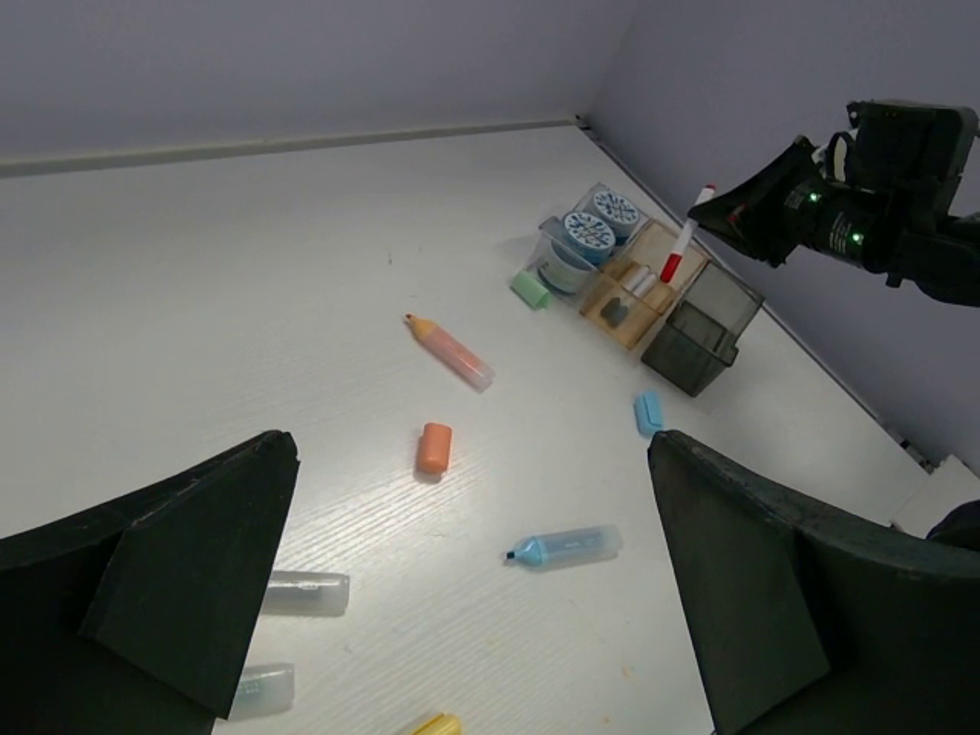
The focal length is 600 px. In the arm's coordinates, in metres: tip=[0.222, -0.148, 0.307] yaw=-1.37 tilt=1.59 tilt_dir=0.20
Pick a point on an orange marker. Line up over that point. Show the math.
Orange marker: at (437, 340)
Going straight down, the gripper lands at: (334, 700)
Gap right in the picture ≈ 0.044 m
Gap up in the picture ≈ 0.302 m
Picture right, in the arm's axes = (cos(yaw), sin(yaw)) = (cos(-1.37), sin(-1.37)) = (0.199, -0.980)
Picture up, in the arm's axes = (-sin(yaw), cos(yaw)) = (0.980, 0.199)
Move = gap right × picture right + gap up × picture up = 0.044 × (0.199, -0.980) + 0.302 × (0.980, 0.199) = (0.305, 0.017) m
Target = tip + move = (0.222, -0.148) + (0.305, 0.017) = (0.527, -0.131) m
Distance to move = √(0.305² + 0.017²) = 0.305 m
Already lined up (within 0.02 m)? 0.305 ≥ 0.02, so no
